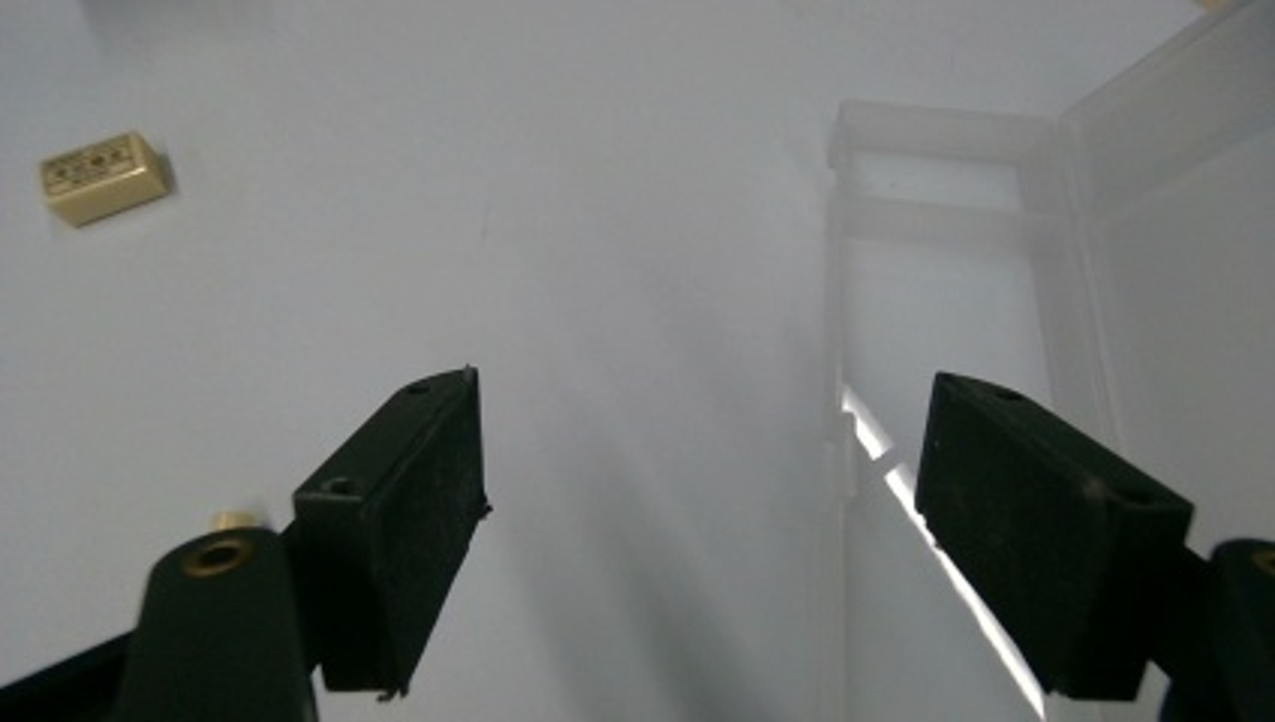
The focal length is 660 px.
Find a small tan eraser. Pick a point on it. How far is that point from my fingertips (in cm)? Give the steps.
Where the fingertips would meet: at (688, 398), depth: about 11.2 cm
Small tan eraser: at (100, 175), depth: about 22.0 cm
Ahead = object depth - fingertip depth = 22.0 - 11.2 = 10.8 cm
Right of the fingertips: about -19.1 cm
Down from the fingertips: about -6.9 cm
Distance = sqrt(ahead^2 + right^2 + down^2) = sqrt(10.8^2 + (-19.1)^2 + (-6.9)^2) = 23.0 cm
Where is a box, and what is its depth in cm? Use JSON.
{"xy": [1053, 227], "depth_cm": 22.2}
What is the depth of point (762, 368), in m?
0.199
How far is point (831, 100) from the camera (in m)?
0.250
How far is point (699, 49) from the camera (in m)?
0.264
